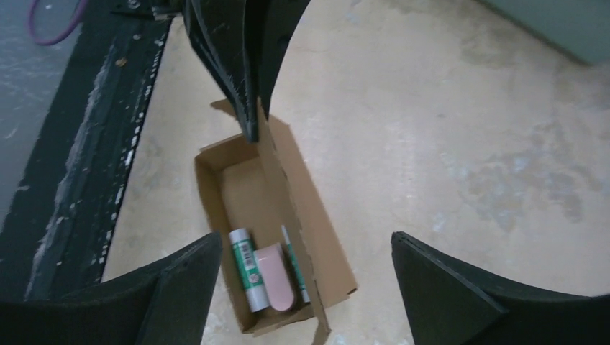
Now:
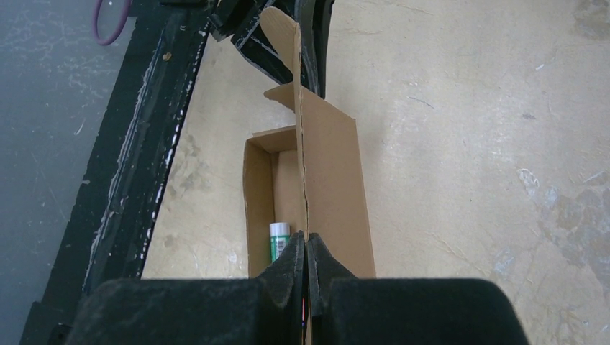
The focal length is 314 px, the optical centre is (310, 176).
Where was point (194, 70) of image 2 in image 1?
[152, 76]
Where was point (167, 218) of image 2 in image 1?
[130, 218]
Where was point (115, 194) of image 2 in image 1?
[64, 199]
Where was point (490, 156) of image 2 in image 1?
[419, 145]
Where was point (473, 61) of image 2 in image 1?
[399, 75]
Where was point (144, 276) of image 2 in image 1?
[104, 280]
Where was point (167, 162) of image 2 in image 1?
[127, 163]
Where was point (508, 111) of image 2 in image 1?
[427, 112]
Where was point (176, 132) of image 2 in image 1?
[136, 134]
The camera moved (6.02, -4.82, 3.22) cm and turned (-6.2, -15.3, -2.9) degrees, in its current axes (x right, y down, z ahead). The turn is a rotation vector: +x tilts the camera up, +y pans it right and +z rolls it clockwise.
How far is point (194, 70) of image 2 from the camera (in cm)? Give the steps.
In image 1: (152, 76)
Lens distortion: small
Corrected for the turn = (152, 76) rotated by (6.2, 15.3, 2.9) degrees = (248, 42)
Parallax in x = 248 - 194 = 54 px
Pixels from centre = 248 - 310 = -62 px
Depth = (focal length * move right - pixels from centre * move ahead) / parallax = (314 * 6.02 - (-62) * 3.22) / 54 = (1890.28 - (-199.64)) / 54 = 2089.92 / 54 = 38.7 cm
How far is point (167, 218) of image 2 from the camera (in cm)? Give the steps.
In image 1: (130, 218)
Lens distortion: small
Corrected for the turn = (130, 218) rotated by (6.2, 15.3, 2.9) degrees = (229, 175)
Parallax in x = 229 - 167 = 62 px
Pixels from centre = 229 - 310 = -81 px
Depth = (focal length * move right - pixels from centre * move ahead) / parallax = (314 * 6.02 - (-81) * 3.22) / 62 = (1890.28 - (-260.82)) / 62 = 2151.1 / 62 = 34.7 cm
